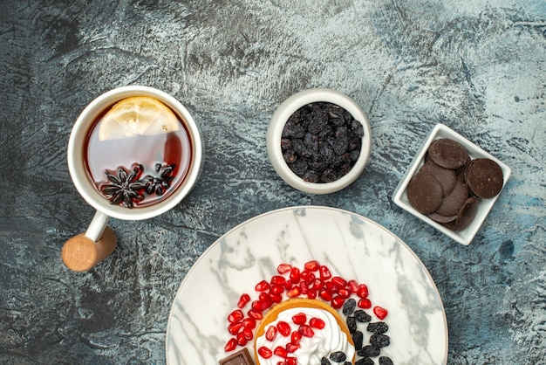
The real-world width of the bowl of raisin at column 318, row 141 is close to 7.4 centimetres.
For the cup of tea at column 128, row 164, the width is 9.1 centimetres.
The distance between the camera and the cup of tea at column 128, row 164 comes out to 58.2 centimetres.
